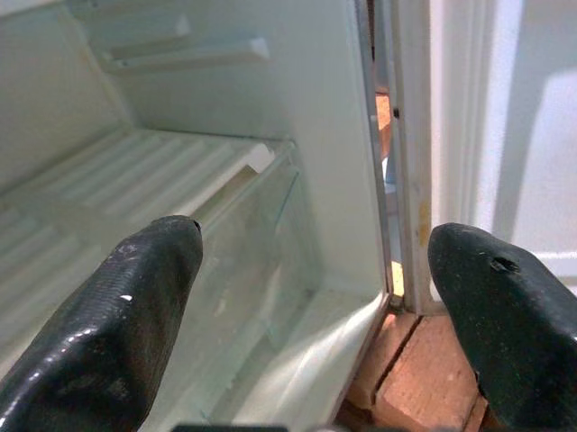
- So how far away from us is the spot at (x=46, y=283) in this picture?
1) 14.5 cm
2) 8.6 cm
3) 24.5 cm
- 3) 24.5 cm
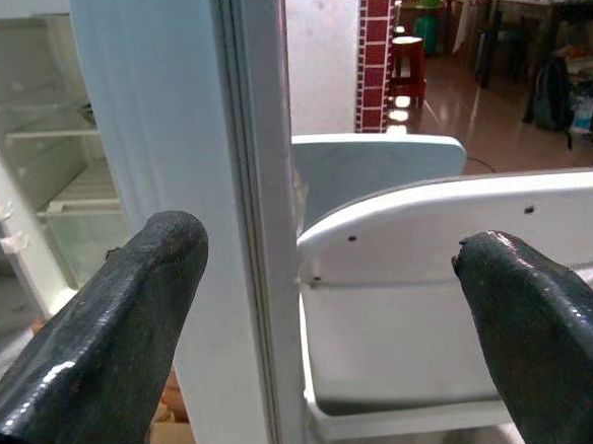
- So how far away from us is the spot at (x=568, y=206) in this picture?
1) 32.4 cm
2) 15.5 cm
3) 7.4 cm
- 1) 32.4 cm
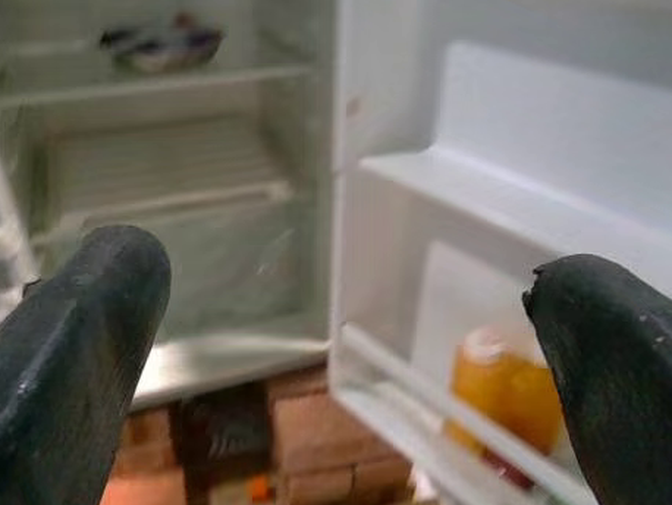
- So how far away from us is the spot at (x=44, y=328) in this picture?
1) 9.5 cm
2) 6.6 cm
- 2) 6.6 cm
